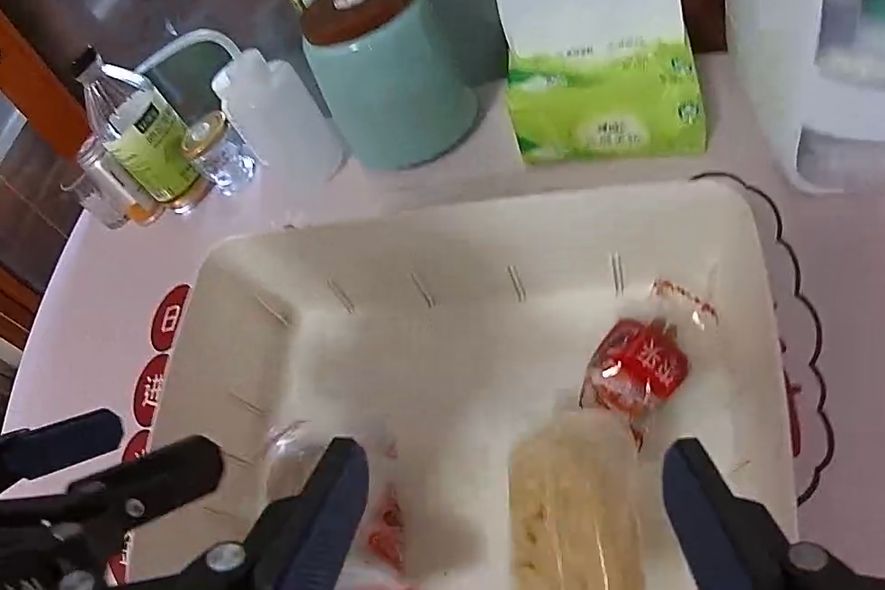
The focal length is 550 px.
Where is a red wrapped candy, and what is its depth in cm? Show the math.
Location: (635, 376)
Edges: (610, 331), (683, 381)
Span in the image = √((683 − 610)² + (381 − 331)²) = 88 px
True span ≈ 4.6 cm
Depth = focal length × true span / span in the image = 550 × 4.6 / 88 = 28.8 cm
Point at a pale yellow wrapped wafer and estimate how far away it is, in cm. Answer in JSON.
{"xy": [576, 530], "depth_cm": 23.8}
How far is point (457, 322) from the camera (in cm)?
33.9
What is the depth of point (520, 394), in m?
0.308
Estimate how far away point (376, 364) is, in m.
0.338
